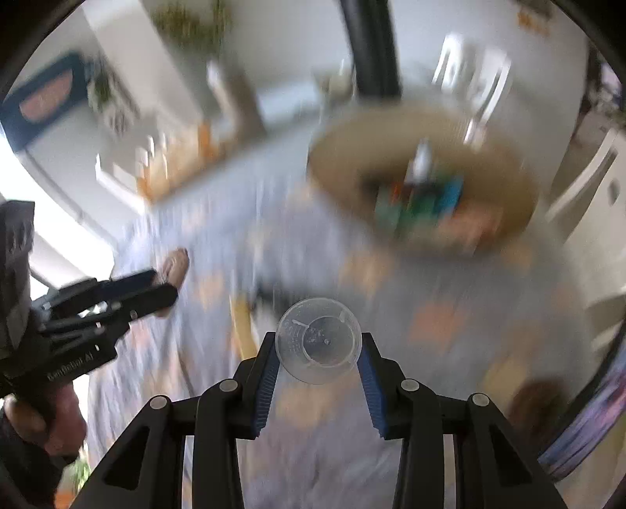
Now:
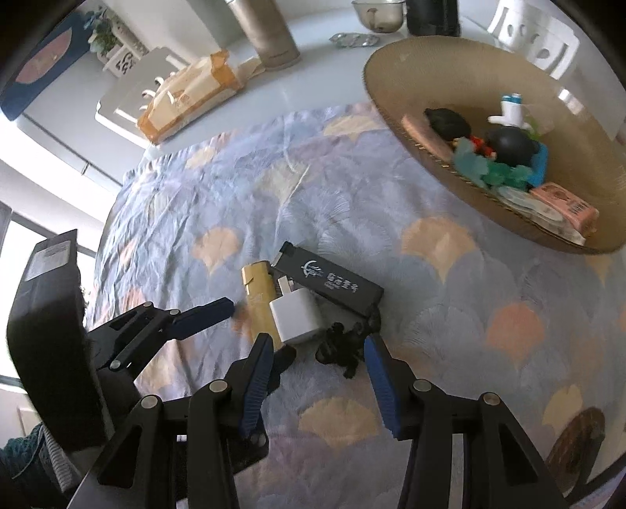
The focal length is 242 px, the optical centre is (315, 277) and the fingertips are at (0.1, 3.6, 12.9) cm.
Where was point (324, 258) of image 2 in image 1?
[286, 291]
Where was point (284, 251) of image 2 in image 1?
[259, 288]
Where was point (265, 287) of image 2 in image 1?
[247, 314]
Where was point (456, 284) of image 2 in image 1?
[382, 300]
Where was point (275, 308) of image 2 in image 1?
[255, 326]
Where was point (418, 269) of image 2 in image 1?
[352, 292]
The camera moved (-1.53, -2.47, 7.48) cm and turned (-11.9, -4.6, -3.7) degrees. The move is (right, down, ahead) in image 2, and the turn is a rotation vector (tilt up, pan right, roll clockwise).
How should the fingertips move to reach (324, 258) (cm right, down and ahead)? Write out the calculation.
In image 1: (286, 291)
Lens distortion: small
Without the rotation = (286, 291) rotated by (11.9, 4.6, 3.7) degrees = (306, 239)
Disparity in y = 239 - 258 = -19 px
Pixels from centre = 239 - 277 = -38 px
Depth = (focal length * move down - pixels from centre * move ahead) / disparity = (242 * (-2.47) - (-38) * 7.48) / (-19) = (-597.74 - (-284.24)) / (-19) = -313.5 / (-19) = 16.5 cm
Right of the camera = (x - centre x) * depth / focal length = (324 - 315) * 16.5 / 242 = 0.6 cm
Down from the camera = (y - centre y) * depth / focal length = (258 - 277) * 16.5 / 242 = -1.3 cm
Offset = (right, down, depth) - fingertips = (0.6, -1.3, 16.5) - (0.1, 3.6, 12.9) = (0.5, -4.9, 3.6) cm
Between the fingers? no
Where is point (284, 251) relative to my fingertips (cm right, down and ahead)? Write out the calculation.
In image 1: (259, 288)
Lens distortion: small
Without the rotation = (259, 288) rotated by (11.9, 4.6, 3.7) degrees = (280, 235)
Disparity in y = 235 - 251 = -16 px
Pixels from centre = 235 - 277 = -42 px
Depth = (focal length * move down - pixels from centre * move ahead) / disparity = (242 * (-2.47) - (-42) * 7.48) / (-16) = (-597.74 - (-314.16)) / (-16) = -283.58 / (-16) = 17.7 cm
Right of the camera = (x - centre x) * depth / focal length = (284 - 315) * 17.7 / 242 = -2.3 cm
Down from the camera = (y - centre y) * depth / focal length = (251 - 277) * 17.7 / 242 = -1.9 cm
Offset = (right, down, depth) - fingertips = (-2.3, -1.9, 17.7) - (0.1, 3.6, 12.9) = (-2.4, -5.5, 4.8) cm
Between the fingers? no
